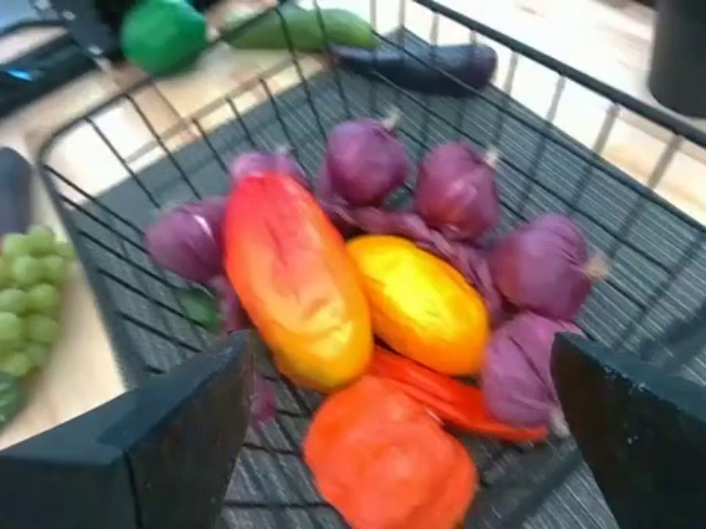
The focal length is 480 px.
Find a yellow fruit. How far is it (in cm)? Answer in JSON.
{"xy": [422, 300], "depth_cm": 23.6}
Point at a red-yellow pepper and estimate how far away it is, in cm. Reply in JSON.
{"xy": [290, 287], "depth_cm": 21.6}
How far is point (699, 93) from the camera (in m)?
0.332
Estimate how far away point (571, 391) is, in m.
0.099
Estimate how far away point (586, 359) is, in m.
0.093
